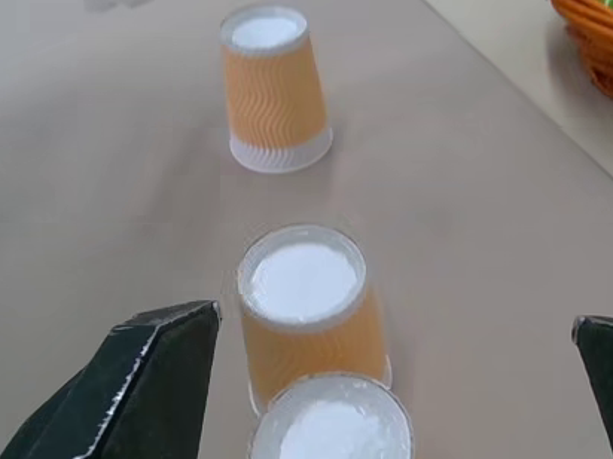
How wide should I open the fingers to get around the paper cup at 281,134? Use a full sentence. The span of the paper cup at 281,134 from edge to edge is 0.057 m.
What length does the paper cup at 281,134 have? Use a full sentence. Tip to tip, the paper cup at 281,134 measures about 0.102 m.
